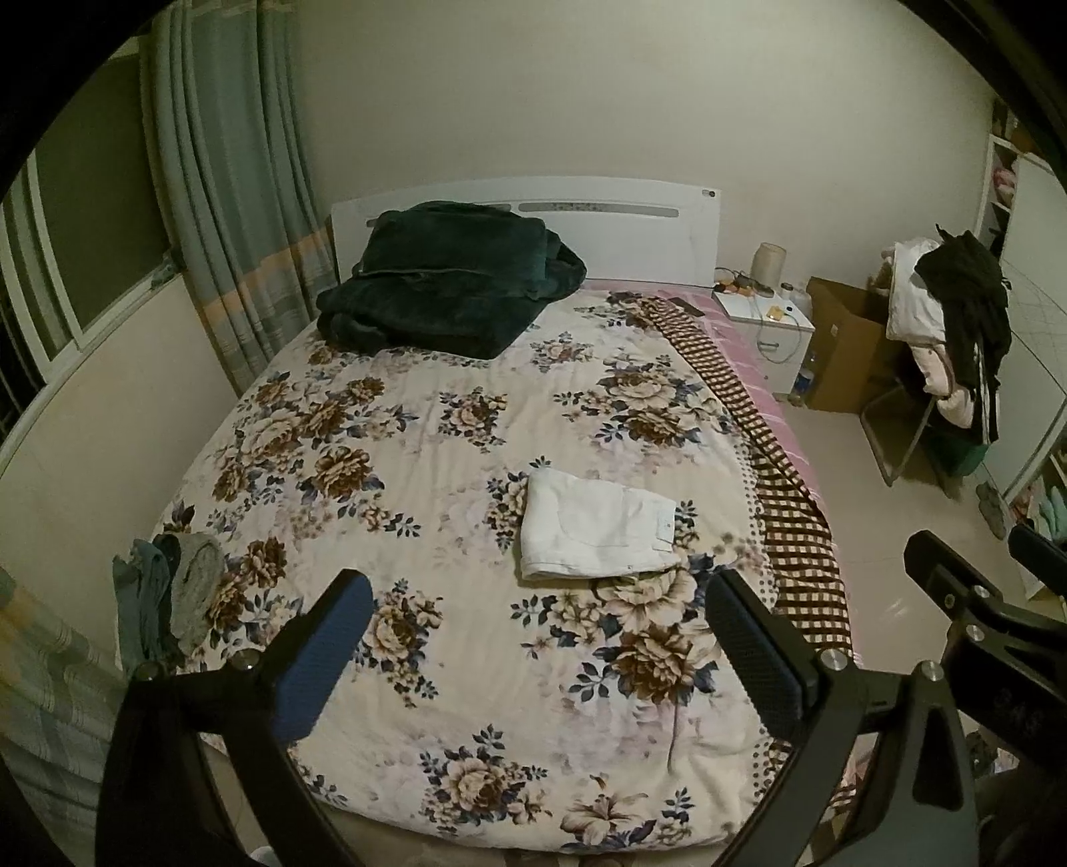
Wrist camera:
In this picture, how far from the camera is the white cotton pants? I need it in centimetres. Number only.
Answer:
92.2
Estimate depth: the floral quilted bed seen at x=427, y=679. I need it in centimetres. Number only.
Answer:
69.0
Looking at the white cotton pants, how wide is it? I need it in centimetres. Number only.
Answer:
36.8
